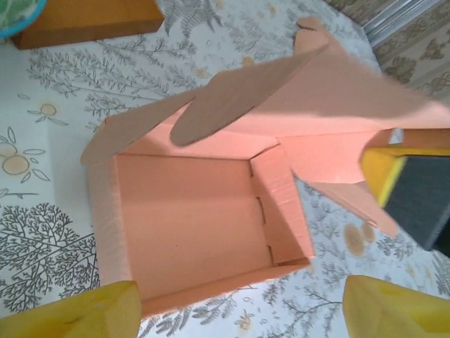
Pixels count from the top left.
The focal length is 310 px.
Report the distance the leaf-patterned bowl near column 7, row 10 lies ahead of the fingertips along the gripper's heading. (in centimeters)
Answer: 12.4 cm
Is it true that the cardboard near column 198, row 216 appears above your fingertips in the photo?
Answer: Yes
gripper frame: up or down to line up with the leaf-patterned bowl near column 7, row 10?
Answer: Up
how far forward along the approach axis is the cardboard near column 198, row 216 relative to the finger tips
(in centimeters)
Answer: 12.7 cm
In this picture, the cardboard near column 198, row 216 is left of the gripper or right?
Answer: Left
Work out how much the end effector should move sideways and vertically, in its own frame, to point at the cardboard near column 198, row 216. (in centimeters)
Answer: 3.0 cm to the left / 5.3 cm down
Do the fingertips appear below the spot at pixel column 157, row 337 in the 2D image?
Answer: No
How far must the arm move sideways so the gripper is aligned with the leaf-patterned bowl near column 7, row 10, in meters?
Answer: 0.128 m to the left
